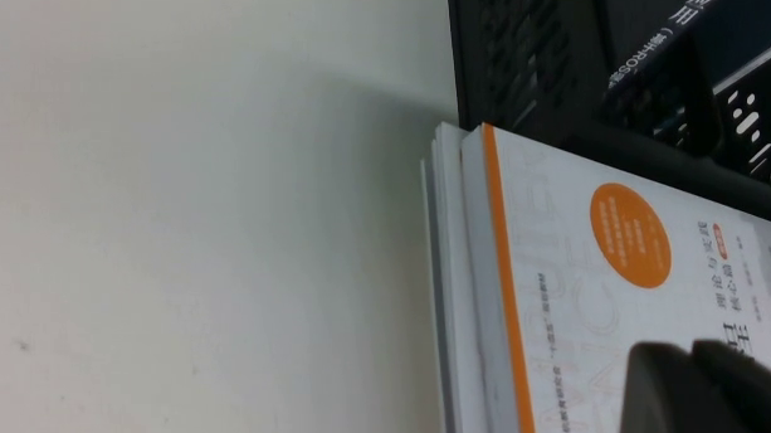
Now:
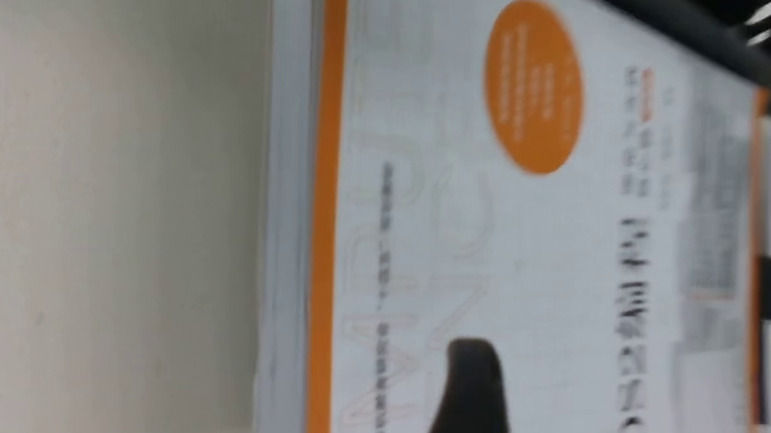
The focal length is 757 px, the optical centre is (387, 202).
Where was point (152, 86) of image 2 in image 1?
[272, 238]
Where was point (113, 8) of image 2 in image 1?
[245, 189]
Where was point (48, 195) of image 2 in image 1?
[202, 308]
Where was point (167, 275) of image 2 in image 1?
[284, 367]
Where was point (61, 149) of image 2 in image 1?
[210, 278]
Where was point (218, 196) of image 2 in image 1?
[320, 314]
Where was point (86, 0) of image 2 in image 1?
[228, 185]
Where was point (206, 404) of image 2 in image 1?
out of view
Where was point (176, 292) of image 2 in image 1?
[291, 380]
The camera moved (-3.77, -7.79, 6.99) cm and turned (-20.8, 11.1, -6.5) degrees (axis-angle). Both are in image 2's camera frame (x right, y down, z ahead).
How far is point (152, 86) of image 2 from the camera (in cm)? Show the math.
In image 1: (272, 238)
Lens distortion: small
Without the rotation = (272, 238) rotated by (20.8, -11.1, 6.5) degrees = (116, -75)
Disparity in y = -75 - 86 = -161 px
Pixels from centre = -75 - 202 = -277 px
Depth = (focal length · move down - pixels from centre · move ahead) / disparity = (757 · (-7.79) - (-277) · 6.99) / (-161) = (-5897.03 - (-1936.23)) / (-161) = -3960.8 / (-161) = 24.6 cm
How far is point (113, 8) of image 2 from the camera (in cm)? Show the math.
In image 1: (245, 189)
Lens distortion: small
Without the rotation = (245, 189) rotated by (20.8, -11.1, 6.5) degrees = (85, -139)
Disparity in y = -139 - 8 = -147 px
Pixels from centre = -139 - 202 = -341 px
Depth = (focal length · move down - pixels from centre · move ahead) / disparity = (757 · (-7.79) - (-341) · 6.99) / (-147) = (-5897.03 - (-2383.59)) / (-147) = -3513.44 / (-147) = 23.9 cm
